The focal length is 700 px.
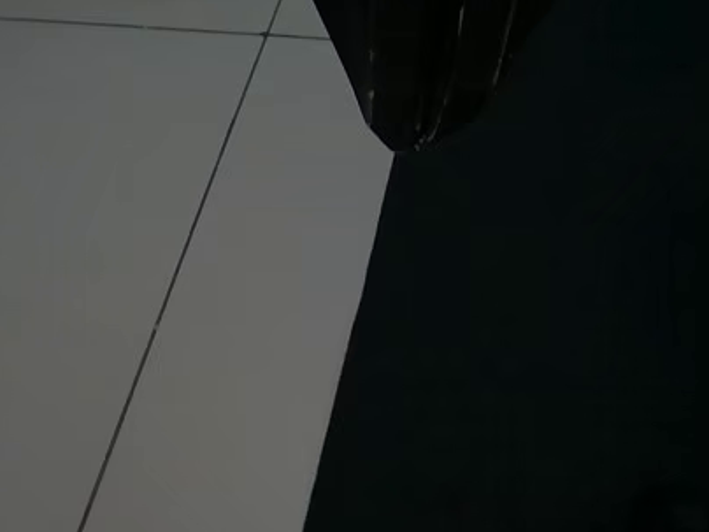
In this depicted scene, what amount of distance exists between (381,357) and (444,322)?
6.3cm

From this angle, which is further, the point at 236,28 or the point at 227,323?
the point at 236,28

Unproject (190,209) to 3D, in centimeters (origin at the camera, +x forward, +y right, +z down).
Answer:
(71.8, -16.9, -5.8)

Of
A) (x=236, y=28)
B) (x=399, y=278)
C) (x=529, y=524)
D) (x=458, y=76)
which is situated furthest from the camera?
(x=236, y=28)

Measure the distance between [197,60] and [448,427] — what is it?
1.682 ft

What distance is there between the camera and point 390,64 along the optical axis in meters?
0.081

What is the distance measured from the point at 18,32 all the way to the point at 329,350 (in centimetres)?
59.8

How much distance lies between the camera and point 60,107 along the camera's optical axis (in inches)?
31.91

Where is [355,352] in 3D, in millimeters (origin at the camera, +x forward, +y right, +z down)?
(614, 1, 74)

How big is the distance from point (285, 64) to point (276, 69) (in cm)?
1.2

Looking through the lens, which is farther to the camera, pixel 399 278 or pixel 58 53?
pixel 58 53

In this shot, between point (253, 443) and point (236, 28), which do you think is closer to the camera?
point (253, 443)

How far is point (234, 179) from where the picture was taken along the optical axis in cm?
72.7

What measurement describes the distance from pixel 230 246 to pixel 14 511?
0.965 feet

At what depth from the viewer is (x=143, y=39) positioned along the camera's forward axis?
2.729ft

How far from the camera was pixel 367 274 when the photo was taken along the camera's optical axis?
646mm

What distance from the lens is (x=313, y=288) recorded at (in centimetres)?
65.0

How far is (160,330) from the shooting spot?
659 mm

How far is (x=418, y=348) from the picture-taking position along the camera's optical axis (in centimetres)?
60.5

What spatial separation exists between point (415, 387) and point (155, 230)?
1.032 feet

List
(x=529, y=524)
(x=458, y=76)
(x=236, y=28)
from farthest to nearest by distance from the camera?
(x=236, y=28) > (x=529, y=524) > (x=458, y=76)

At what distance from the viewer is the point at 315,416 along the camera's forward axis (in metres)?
0.595

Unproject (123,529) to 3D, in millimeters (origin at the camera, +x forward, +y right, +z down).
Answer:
(583, -188, 214)
